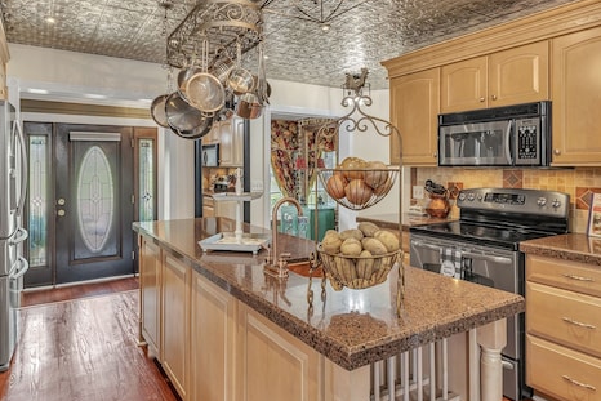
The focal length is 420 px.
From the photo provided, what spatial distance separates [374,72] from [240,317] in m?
3.91

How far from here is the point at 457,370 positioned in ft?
4.79

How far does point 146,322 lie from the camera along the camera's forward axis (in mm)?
3074

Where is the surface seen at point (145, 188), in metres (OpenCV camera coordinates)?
(-2.04, -0.15, 5.50)

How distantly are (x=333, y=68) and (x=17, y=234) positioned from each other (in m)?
3.34

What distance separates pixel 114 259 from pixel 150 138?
163 cm

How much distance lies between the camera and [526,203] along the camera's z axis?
307 cm

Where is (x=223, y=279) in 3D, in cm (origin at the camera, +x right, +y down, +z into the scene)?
(-30, 30, 163)

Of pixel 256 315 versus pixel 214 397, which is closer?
pixel 256 315

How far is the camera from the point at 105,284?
16.9ft

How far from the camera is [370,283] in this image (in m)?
1.23

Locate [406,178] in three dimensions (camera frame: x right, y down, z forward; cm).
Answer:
(102, -21, 413)

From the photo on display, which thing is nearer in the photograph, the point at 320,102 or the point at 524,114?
the point at 524,114

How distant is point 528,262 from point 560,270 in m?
0.18

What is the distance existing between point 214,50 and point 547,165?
2.83 m

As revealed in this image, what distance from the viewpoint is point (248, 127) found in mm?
4869

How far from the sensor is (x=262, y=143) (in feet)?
16.8

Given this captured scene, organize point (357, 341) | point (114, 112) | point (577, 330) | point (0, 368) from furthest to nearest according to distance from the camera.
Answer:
point (114, 112)
point (0, 368)
point (577, 330)
point (357, 341)

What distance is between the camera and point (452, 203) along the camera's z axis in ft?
12.2

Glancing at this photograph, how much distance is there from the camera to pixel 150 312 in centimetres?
294

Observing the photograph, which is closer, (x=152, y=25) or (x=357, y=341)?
(x=357, y=341)

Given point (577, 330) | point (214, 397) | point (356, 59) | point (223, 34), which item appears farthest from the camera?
point (356, 59)

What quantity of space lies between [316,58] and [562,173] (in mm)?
2395
